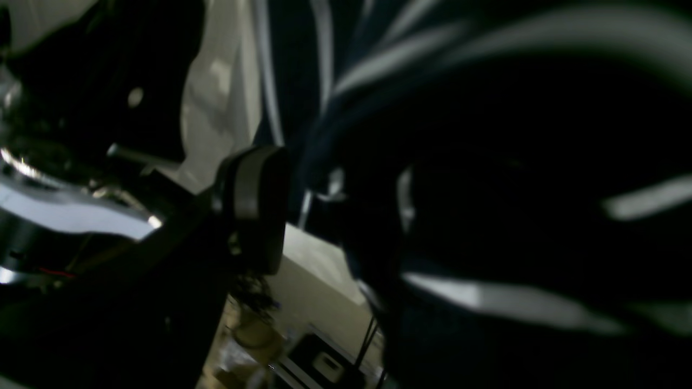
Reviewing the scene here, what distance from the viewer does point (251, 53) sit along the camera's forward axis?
6.82 inches

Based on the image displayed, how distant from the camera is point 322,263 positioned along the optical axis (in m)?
0.230

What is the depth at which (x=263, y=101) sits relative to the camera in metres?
0.184

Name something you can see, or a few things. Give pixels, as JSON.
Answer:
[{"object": "blurred striped cloth", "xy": [486, 161]}]

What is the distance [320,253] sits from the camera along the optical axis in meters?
0.224

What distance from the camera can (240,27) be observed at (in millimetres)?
169

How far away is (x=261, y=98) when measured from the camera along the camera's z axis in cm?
18.4
